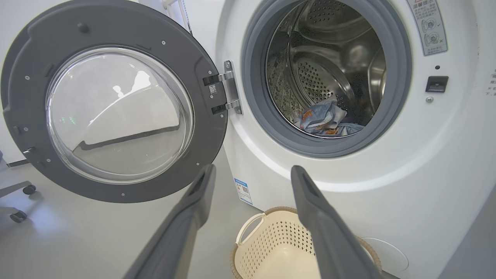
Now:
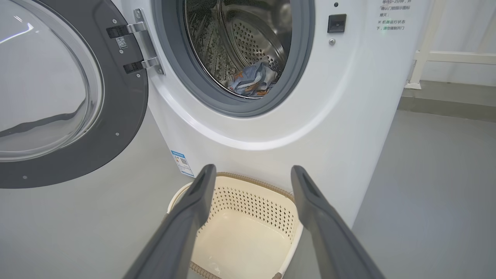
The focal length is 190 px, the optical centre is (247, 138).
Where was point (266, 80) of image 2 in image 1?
[336, 120]
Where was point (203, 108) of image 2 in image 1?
[275, 145]
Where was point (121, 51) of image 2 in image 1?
[211, 96]
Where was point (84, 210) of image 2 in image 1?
[155, 226]
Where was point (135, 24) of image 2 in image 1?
[225, 74]
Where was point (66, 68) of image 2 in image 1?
[171, 111]
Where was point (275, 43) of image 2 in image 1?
[342, 81]
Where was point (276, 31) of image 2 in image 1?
[344, 71]
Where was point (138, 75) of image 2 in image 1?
[221, 115]
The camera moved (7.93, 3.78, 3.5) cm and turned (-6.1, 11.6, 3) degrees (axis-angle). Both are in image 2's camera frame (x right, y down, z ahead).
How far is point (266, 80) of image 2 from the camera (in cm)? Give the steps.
In image 1: (336, 120)
Lens distortion: small
With the camera's turn undone = (336, 120) rotated by (6.1, -11.6, -3) degrees = (292, 98)
Shift in x = 292 - 266 = 26 px
Pixels from centre = 292 - 247 = 45 px
Depth = (focal length * move right - pixels from centre * move ahead) / shift = (190 * 7.93 - 45 * 3.5) / 26 = (1506.7 - 157.5) / 26 = 1349.2 / 26 = 51.9 cm
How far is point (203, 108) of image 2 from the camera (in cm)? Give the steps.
In image 1: (275, 145)
Lens distortion: small
With the camera's turn undone = (275, 145) rotated by (6.1, -11.6, -3) degrees = (236, 124)
Shift in x = 236 - 203 = 33 px
Pixels from centre = 236 - 247 = -11 px
Depth = (focal length * move right - pixels from centre * move ahead) / shift = (190 * 7.93 - (-11) * 3.5) / 33 = (1506.7 - (-38.5)) / 33 = 1545.2 / 33 = 46.8 cm
